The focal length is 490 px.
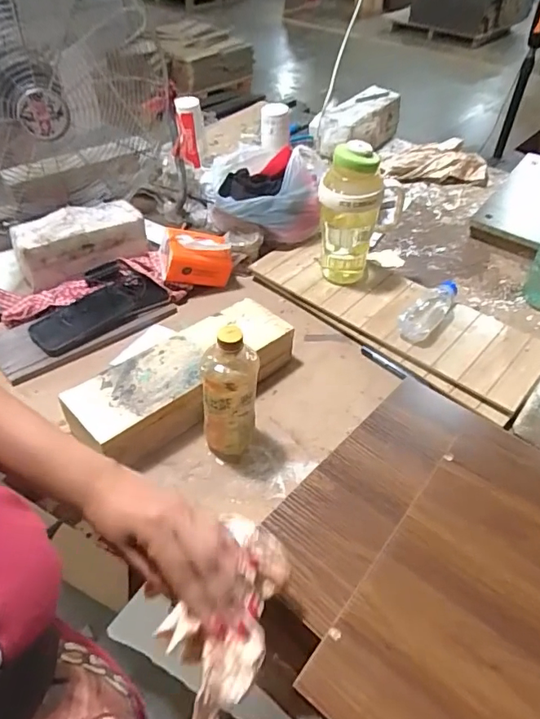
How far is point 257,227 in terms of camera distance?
101.7 centimetres

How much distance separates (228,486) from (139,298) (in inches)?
16.98

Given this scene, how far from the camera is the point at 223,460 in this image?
0.679 metres

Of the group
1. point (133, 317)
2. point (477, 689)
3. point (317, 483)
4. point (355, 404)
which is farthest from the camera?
point (133, 317)

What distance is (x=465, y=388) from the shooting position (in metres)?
0.760

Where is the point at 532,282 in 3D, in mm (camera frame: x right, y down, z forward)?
(487, -143, 908)

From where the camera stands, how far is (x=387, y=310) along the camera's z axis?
881mm

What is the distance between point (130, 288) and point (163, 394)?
34.5 centimetres

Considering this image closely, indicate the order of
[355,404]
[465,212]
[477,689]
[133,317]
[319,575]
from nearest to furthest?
[477,689], [319,575], [355,404], [133,317], [465,212]

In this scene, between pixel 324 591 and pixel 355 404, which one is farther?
pixel 355 404

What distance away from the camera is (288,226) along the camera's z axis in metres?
1.031

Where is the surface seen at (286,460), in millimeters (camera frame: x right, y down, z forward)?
(23, 142, 685)

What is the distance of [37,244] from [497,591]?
870 millimetres

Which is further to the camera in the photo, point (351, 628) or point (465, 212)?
point (465, 212)

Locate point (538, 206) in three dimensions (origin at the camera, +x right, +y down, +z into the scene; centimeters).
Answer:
(68.6, -39.0, 124.9)

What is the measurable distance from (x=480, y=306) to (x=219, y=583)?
780 mm

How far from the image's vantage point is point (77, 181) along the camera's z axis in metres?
1.194

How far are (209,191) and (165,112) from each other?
7.78 inches

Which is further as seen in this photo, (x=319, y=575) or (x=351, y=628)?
(x=319, y=575)

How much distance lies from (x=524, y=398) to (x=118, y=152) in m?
1.075

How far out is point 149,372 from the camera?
0.688 m

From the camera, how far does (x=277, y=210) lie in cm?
101.0

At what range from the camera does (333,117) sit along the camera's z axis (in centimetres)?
130.8
